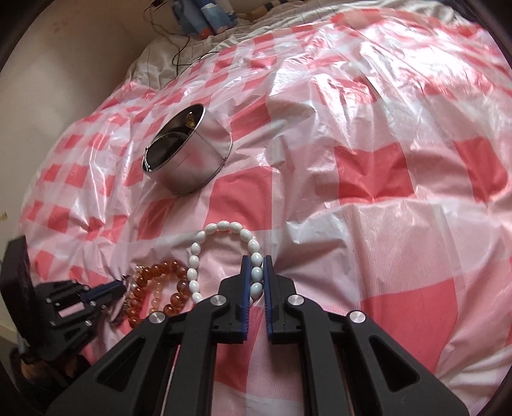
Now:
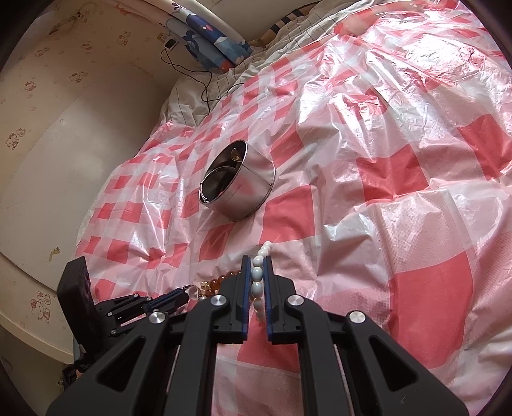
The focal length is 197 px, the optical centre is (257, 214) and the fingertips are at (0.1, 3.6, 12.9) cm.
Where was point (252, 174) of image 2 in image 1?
[204, 143]
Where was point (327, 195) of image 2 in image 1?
[294, 185]
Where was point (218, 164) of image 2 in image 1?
[170, 129]
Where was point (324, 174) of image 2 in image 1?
[293, 159]
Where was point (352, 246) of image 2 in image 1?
[320, 253]
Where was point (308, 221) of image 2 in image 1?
[265, 210]
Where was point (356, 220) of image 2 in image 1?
[326, 221]
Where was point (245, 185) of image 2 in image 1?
[195, 155]
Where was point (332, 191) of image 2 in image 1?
[301, 181]
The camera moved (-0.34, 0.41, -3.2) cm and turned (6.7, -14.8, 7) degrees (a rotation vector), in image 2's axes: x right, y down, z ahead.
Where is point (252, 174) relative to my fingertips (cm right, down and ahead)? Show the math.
Same point in image 1: (204, 143)
Lens distortion: small
Without the rotation = (204, 143) rotated by (-6.7, 14.8, -7) degrees = (251, 174)
Disparity in x = 251 - 252 = -1 px, too small to triangulate
Estimated depth ≈ 21.5 cm
Right of the camera = (x - centre x) * depth / focal length = (252 - 257) * 21.5 / 197 = -0.5 cm
Down from the camera = (y - centre y) * depth / focal length = (174 - 214) * 21.5 / 197 = -4.4 cm
Offset = (right, down, depth) - fingertips = (-0.5, -4.4, 21.5) - (0.1, 3.6, 12.9) = (-0.6, -8.0, 8.6) cm
Between the fingers? no
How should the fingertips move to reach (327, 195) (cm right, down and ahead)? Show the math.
Same point in image 1: (294, 185)
Lens distortion: too large to triangulate
Estimated depth ≈ 14.5 cm
Right of the camera ≈ 5.4 cm
Down from the camera ≈ -1.5 cm
Offset = (right, down, depth) - fingertips = (5.4, -1.5, 14.5) - (0.1, 3.6, 12.9) = (5.3, -5.1, 1.6) cm
Between the fingers? no
